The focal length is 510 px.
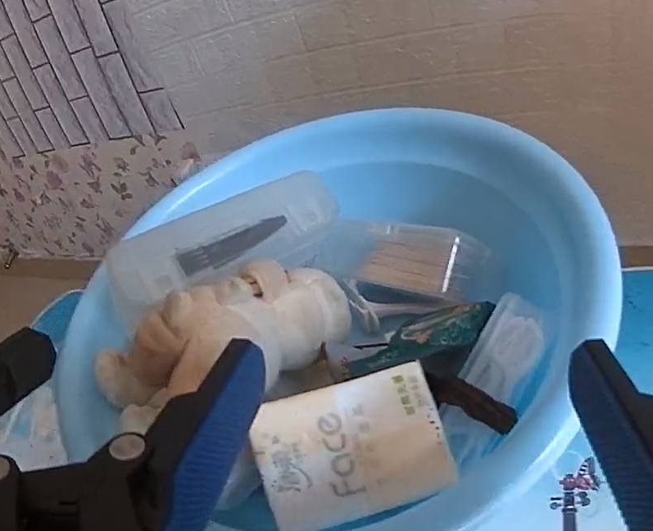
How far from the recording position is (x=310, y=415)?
158 mm

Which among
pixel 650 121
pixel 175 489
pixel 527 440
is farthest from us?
pixel 650 121

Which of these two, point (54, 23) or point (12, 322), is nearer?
point (54, 23)

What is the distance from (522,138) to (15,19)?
106.4 centimetres

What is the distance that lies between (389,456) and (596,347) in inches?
3.22

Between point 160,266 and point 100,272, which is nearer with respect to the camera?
point 160,266

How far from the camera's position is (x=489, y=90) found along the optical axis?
669 mm

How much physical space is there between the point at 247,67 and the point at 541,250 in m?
0.677

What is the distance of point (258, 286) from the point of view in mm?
201

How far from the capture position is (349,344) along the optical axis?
8.74 inches

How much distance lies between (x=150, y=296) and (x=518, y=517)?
182 millimetres

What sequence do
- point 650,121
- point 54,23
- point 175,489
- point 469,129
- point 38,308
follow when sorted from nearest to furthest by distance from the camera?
point 175,489
point 469,129
point 650,121
point 54,23
point 38,308

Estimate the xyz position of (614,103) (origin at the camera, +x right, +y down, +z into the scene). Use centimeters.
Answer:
(41.2, -23.1, 61.2)

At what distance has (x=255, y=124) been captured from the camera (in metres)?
0.847

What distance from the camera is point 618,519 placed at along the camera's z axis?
0.171 m

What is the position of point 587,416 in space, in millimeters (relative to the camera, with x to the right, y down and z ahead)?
(53, 33, 93)

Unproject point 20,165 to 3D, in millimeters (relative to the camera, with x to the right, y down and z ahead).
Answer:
(-851, -239, 1178)

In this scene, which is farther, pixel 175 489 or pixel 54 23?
pixel 54 23

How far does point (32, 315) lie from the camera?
1445mm

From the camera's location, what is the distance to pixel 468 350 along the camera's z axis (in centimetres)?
18.8

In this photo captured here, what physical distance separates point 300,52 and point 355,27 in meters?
0.102

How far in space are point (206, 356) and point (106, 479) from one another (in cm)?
8.8

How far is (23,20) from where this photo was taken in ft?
2.673
